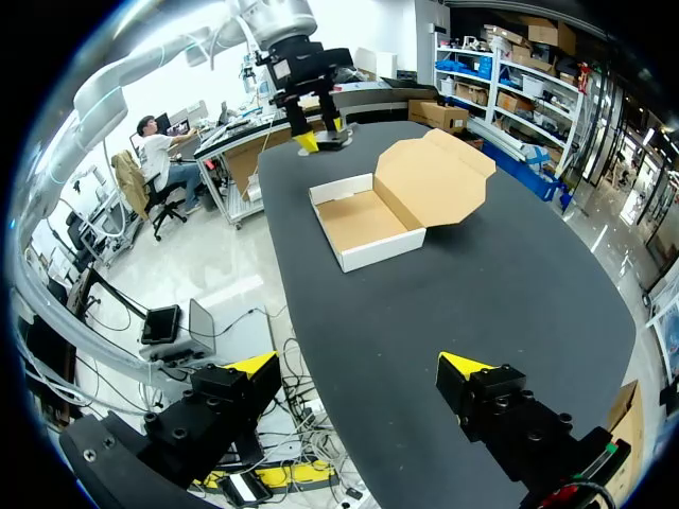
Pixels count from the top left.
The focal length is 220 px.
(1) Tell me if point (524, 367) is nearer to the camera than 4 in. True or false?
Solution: false
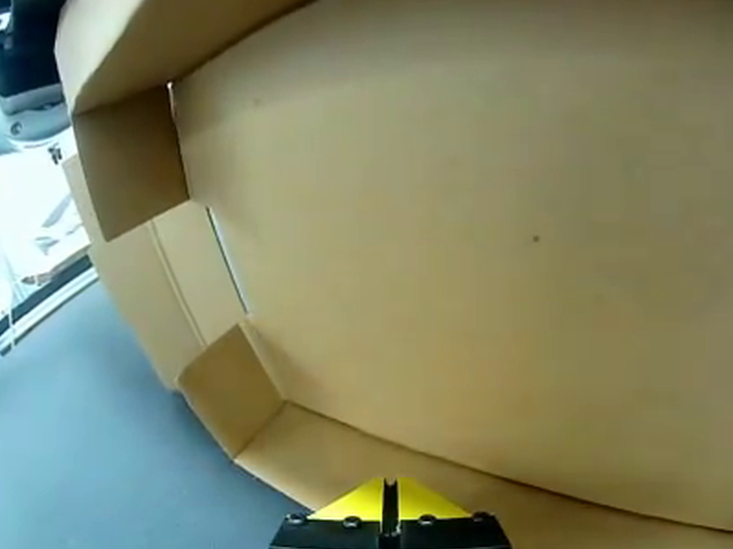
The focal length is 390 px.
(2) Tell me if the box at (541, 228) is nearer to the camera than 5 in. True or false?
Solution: true
